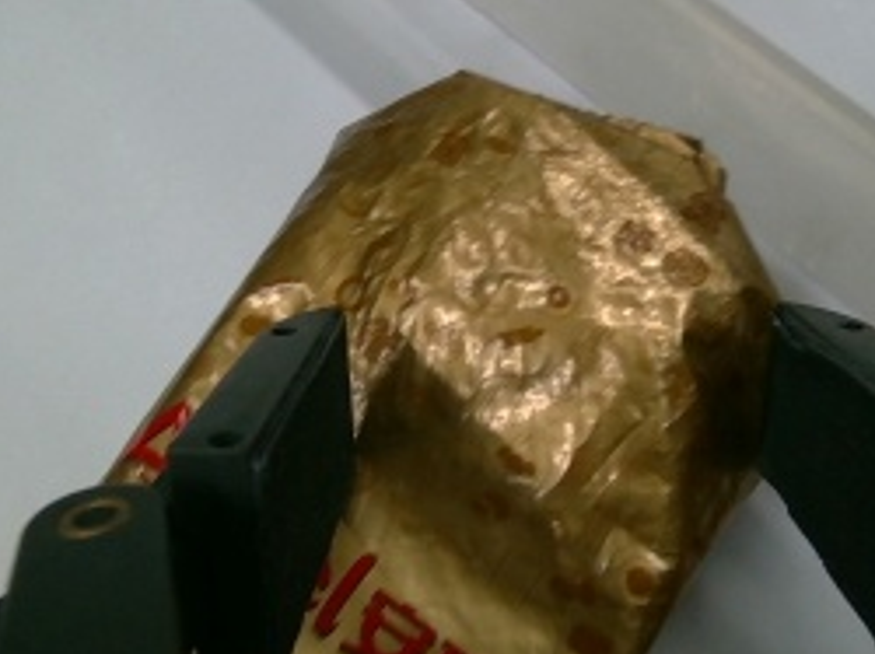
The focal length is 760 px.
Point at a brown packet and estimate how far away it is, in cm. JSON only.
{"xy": [516, 232], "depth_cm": 10.6}
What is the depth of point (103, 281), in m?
0.15
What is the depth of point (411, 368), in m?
0.10
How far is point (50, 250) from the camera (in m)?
0.16
